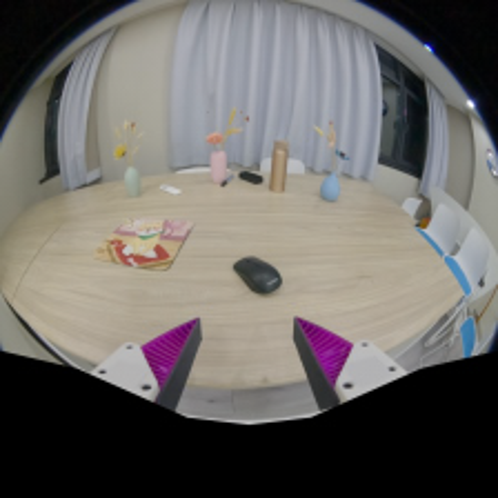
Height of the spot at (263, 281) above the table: 27 mm
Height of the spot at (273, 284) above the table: 23 mm
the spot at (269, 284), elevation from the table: 24 mm
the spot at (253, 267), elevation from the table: 30 mm
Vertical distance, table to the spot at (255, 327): 0 mm
